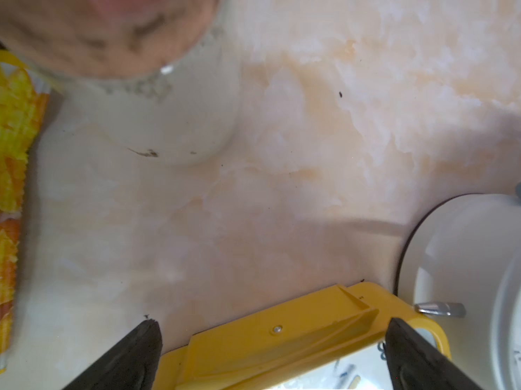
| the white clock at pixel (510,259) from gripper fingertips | 11 centimeters |
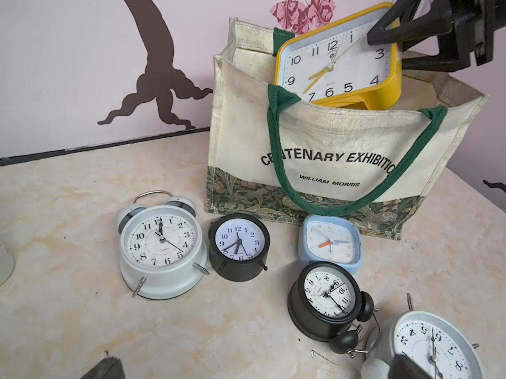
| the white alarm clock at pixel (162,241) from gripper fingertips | 29 centimeters |
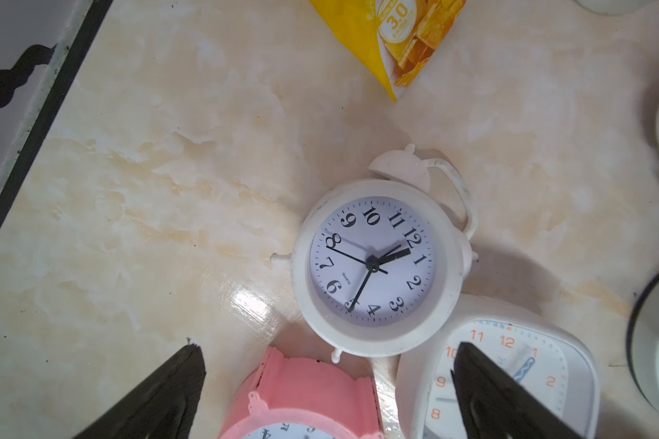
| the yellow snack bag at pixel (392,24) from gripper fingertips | 15 centimeters |
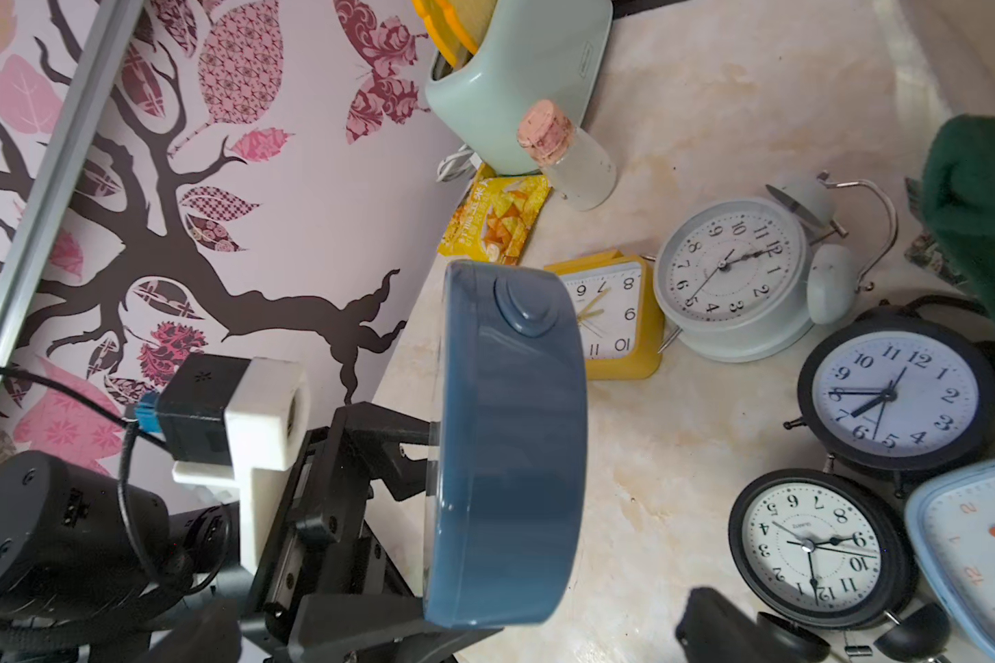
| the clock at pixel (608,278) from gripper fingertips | 40 centimeters |
